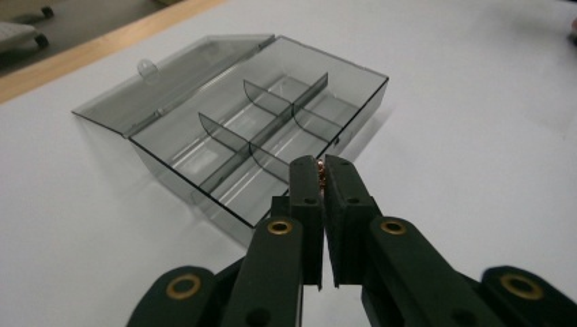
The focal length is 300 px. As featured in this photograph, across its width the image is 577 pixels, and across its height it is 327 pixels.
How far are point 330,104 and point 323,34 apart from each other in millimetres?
148

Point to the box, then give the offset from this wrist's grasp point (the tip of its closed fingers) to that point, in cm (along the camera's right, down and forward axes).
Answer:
[272, 128], offset (-2.4, -3.9, 15.2)

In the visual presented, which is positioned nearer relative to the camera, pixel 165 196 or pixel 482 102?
pixel 165 196

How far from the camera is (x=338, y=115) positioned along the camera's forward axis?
0.29m

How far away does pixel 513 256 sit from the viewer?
202 millimetres

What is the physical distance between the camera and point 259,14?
0.43 metres

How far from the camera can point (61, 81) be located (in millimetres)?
327

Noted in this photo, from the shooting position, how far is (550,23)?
411 mm

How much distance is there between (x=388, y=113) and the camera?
295 millimetres

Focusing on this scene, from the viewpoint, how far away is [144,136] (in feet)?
0.75

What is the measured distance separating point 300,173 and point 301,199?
0.056 feet

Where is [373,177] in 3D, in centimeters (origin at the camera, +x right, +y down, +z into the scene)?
(7.0, 1.2, 24.5)

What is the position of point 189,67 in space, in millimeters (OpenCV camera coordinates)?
(-115, -112, 342)

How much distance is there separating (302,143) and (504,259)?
17.2 cm

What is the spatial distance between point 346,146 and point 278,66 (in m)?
0.13

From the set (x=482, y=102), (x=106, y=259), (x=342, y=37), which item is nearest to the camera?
(x=106, y=259)

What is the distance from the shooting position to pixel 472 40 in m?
0.39

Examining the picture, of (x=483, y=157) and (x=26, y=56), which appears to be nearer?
(x=483, y=157)
